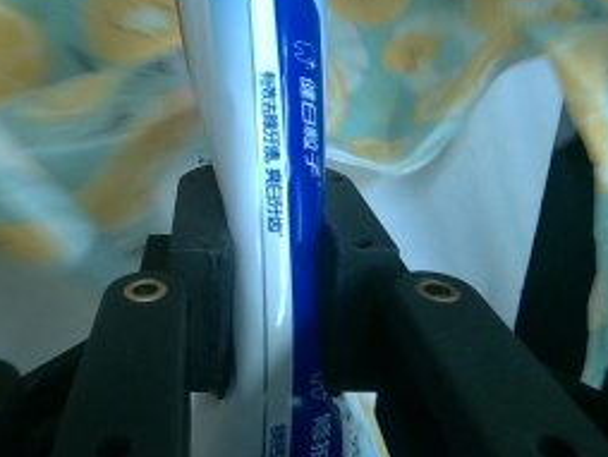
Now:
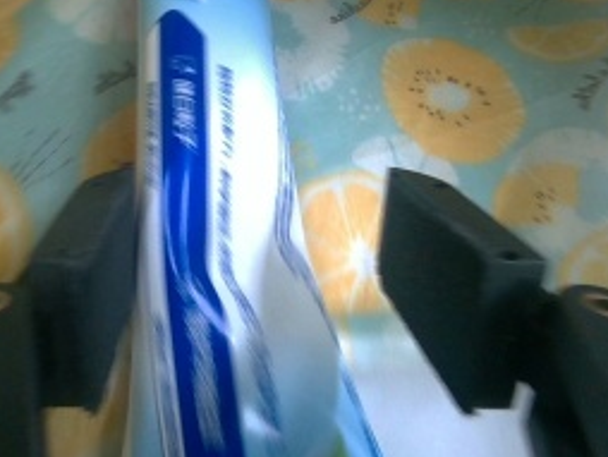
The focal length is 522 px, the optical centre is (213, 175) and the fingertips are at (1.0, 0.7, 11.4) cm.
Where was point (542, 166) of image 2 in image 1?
[416, 32]
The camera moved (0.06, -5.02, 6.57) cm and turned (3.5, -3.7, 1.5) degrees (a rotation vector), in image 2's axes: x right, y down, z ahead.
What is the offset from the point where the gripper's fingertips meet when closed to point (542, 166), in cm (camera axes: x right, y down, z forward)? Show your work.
Match in image 1: (416, 32)
Lens distortion: small
Corrected for the turn = (416, 32) rotated by (-3.5, 3.7, -1.5) degrees = (449, 57)
Shift in y = 57 - 166 = -109 px
Pixels from centre = 57 - 175 = -118 px
Depth = (focal length · move down - pixels from centre · move ahead) / shift = (522 · (-5.02) - (-118) · 6.57) / (-109) = (-2620.44 - (-775.26)) / (-109) = -1845.18 / (-109) = 16.9 cm
Right of the camera = (x - centre x) · depth / focal length = (542 - 213) · 16.9 / 522 = 10.7 cm
Down from the camera = (y - centre y) · depth / focal length = (166 - 175) · 16.9 / 522 = -0.3 cm
From the fingertips = (right, down, depth) - fingertips = (10.7, -0.3, 16.9) - (1.0, 0.7, 11.4) = (9.7, -1.0, 5.5) cm
Between the fingers? no
